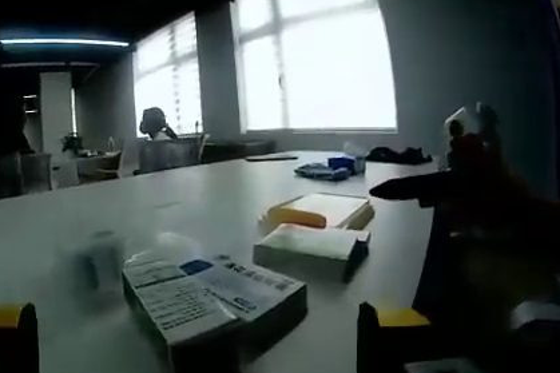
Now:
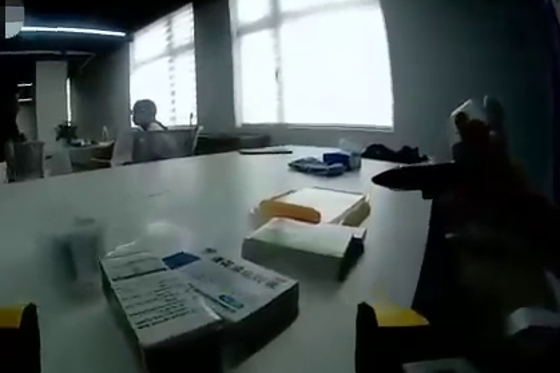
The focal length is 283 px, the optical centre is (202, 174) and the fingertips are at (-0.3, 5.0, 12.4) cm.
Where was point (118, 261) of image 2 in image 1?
[137, 269]
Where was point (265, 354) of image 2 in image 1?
[276, 352]
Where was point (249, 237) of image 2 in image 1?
[258, 243]
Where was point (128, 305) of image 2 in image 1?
[153, 309]
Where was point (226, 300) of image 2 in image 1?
[240, 302]
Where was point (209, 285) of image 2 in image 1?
[224, 289]
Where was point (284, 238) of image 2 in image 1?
[292, 244]
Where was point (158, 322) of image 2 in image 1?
[181, 323]
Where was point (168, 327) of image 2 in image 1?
[191, 326]
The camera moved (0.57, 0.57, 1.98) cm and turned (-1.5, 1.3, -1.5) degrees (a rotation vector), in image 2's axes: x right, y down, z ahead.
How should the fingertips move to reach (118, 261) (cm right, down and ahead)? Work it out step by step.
Same point in image 1: (137, 269)
Lens distortion: too large to triangulate
Estimated depth ≈ 22.9 cm
Right of the camera ≈ -7.3 cm
Down from the camera ≈ 7.5 cm
From the fingertips = (right, down, depth) − fingertips = (-7.3, 7.5, 22.9) − (-0.3, 5.0, 12.4) = (-7.0, 2.5, 10.5) cm
Would the fingertips close on that exact spot? no
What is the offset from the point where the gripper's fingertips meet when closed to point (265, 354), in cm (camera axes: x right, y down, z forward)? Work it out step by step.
Same point in image 1: (276, 352)
Lens distortion: too large to triangulate
Estimated depth ≈ 17.5 cm
Right of the camera ≈ 4.6 cm
Down from the camera ≈ 13.3 cm
From the fingertips = (right, down, depth) − fingertips = (4.6, 13.3, 17.5) − (-0.3, 5.0, 12.4) = (4.9, 8.3, 5.1) cm
Would the fingertips close on that exact spot? no
